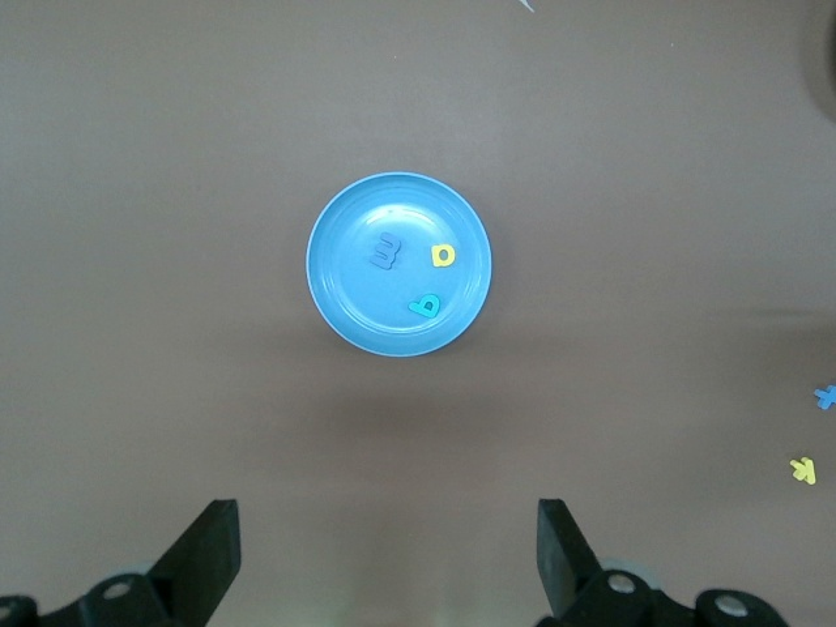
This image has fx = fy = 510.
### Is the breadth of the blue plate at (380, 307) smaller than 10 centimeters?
no

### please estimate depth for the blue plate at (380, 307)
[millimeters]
566 millimeters

